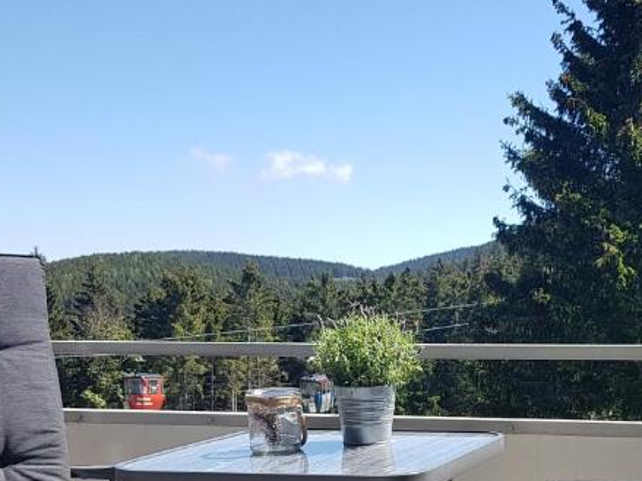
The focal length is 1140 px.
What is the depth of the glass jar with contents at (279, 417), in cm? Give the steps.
Endpoints: (276, 386), (276, 455)
Real size: about 14.3 cm
Apparent size = 455 - 386 = 69 px
Depth = focal length * real size / apparent size = 1140 * 14.3 / 69 = 236.3 cm
